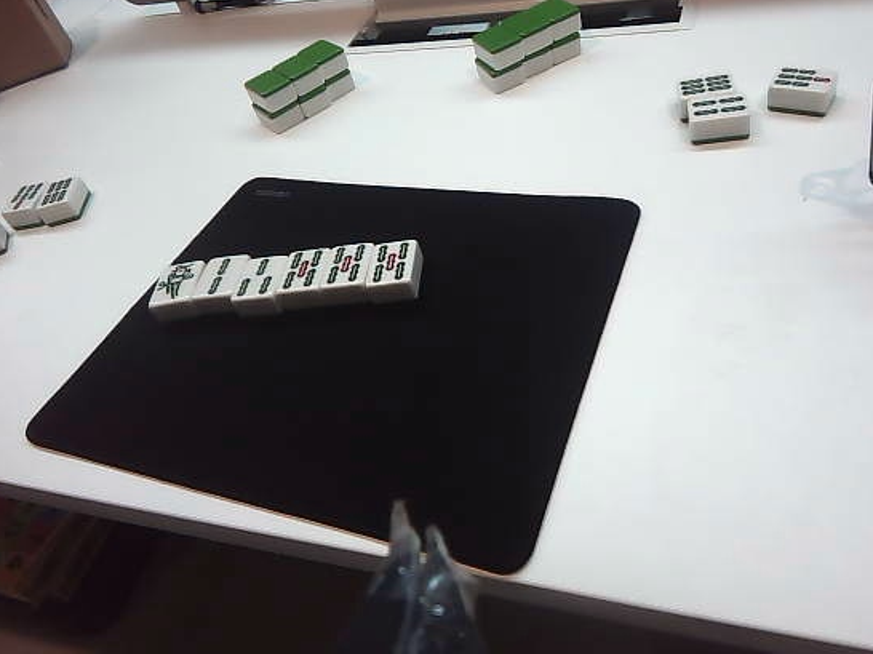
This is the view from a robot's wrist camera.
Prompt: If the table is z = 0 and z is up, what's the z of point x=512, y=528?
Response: 0 millimeters.

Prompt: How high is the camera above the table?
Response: 345 millimeters.

